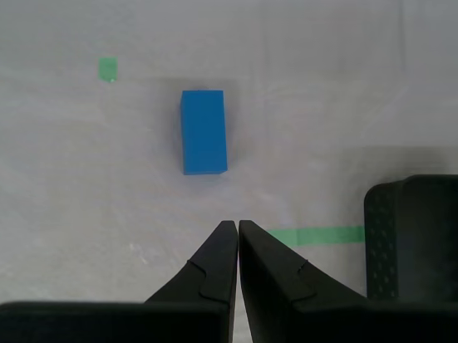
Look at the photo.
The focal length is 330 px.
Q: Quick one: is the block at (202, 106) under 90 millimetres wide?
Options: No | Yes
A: Yes
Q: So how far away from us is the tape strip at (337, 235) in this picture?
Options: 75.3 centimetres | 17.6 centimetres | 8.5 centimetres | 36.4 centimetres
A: 36.4 centimetres
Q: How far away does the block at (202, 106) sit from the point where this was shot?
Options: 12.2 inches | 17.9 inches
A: 12.2 inches
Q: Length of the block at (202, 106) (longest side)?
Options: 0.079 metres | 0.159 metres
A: 0.079 metres
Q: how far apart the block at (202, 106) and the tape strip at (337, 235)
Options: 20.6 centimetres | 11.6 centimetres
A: 20.6 centimetres
